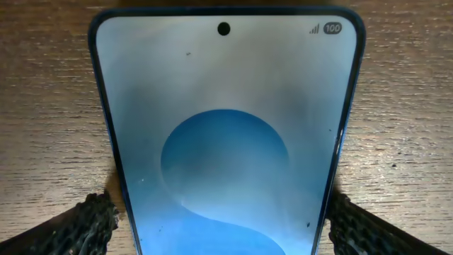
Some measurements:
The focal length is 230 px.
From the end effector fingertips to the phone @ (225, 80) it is 5.5cm.
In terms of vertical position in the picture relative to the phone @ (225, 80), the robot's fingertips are further down.
